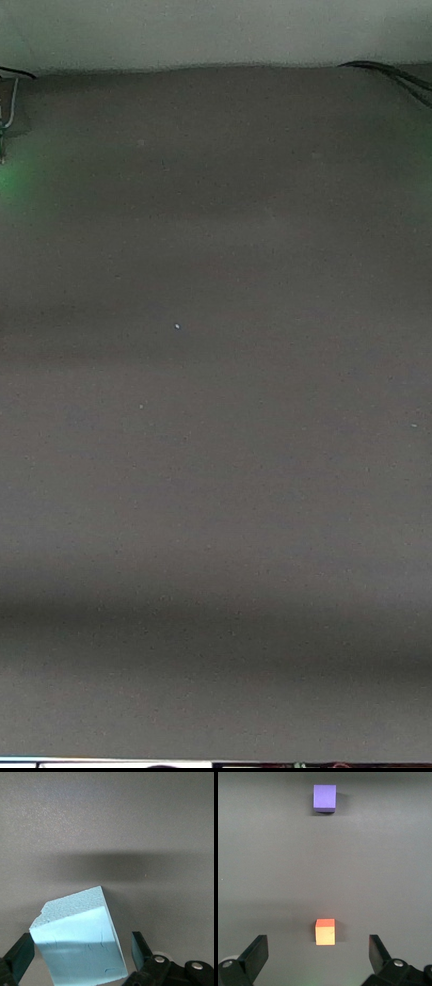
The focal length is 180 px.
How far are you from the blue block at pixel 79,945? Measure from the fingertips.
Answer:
4.2 centimeters
